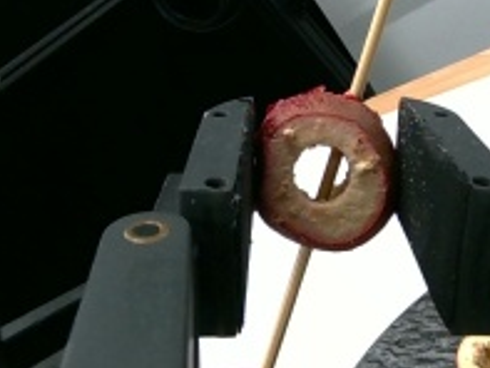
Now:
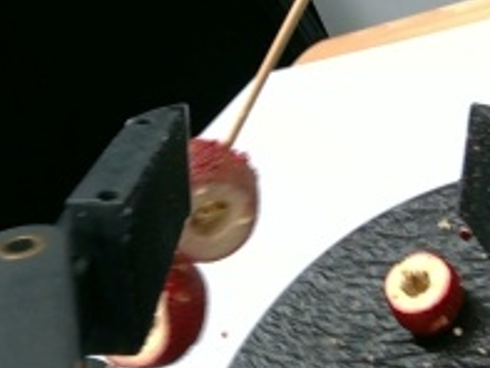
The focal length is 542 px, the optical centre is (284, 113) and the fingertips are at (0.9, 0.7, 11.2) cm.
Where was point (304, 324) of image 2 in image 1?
out of view
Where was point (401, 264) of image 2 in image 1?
[471, 336]
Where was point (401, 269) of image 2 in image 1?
[472, 341]
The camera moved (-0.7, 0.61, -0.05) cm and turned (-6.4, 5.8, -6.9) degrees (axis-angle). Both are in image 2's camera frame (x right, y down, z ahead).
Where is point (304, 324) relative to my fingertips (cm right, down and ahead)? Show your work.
Match in image 1: out of view, so can't triangulate
Depth ~ 23.4 cm
Right of the camera = (x - centre x) * depth / focal length = (304 - 284) * 23.4 / 542 = 0.9 cm
Down from the camera = (y - centre y) * depth / focal length = (324 - 113) * 23.4 / 542 = 9.1 cm
From the fingertips = (right, down, depth) - fingertips = (0.9, 9.1, 23.4) - (0.9, 0.7, 11.2) = (0.0, 8.4, 12.2) cm
Would the fingertips close on that exact spot? no
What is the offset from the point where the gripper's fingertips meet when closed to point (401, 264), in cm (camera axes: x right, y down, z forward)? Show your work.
Match in image 1: (471, 336)
Lens distortion: small
Corrected for the turn = (471, 336) rotated by (6.4, -5.8, 6.9) degrees = (383, 279)
Shift in x = 383 - 401 = -18 px
Pixels from centre = 383 - 284 = 99 px
Depth = (focal length * move right - pixels from centre * move ahead) / shift = (542 * (-0.7) - 99 * (-0.05)) / (-18) = (-379.4 - (-4.95)) / (-18) = -374.45 / (-18) = 20.8 cm
Right of the camera = (x - centre x) * depth / focal length = (401 - 284) * 20.8 / 542 = 4.5 cm
Down from the camera = (y - centre y) * depth / focal length = (264 - 113) * 20.8 / 542 = 5.8 cm
From the fingertips = (right, down, depth) - fingertips = (4.5, 5.8, 20.8) - (0.9, 0.7, 11.2) = (3.6, 5.1, 9.6) cm
Would the fingertips close on that exact spot? no
